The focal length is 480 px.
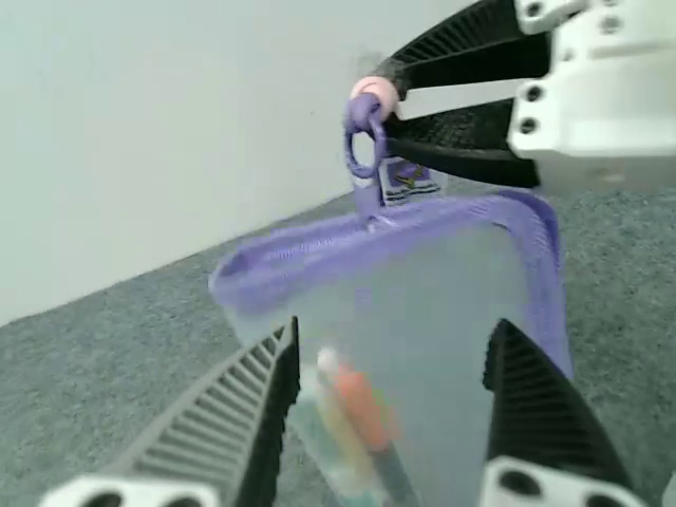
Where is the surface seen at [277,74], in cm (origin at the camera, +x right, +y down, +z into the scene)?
(-6.9, -21.4, 57.0)

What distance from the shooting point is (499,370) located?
0.106m

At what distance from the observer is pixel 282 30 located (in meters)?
0.553

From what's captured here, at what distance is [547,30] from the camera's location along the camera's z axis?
5.91 inches

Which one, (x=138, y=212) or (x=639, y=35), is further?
(x=138, y=212)

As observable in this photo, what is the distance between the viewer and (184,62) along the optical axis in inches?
20.06

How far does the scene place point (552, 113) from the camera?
0.136 m

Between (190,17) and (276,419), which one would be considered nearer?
(276,419)

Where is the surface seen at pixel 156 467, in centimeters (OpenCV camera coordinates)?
(-2.9, 3.5, 7.8)

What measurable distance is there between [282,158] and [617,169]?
1.681 feet

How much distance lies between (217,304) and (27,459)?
0.207 meters

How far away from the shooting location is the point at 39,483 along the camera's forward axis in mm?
346

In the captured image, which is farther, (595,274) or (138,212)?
(138,212)

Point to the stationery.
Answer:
(365, 407)

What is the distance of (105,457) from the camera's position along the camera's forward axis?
36.0cm

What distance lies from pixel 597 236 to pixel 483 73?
42.1cm

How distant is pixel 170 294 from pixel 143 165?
0.478 ft

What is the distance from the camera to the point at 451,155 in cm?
15.8
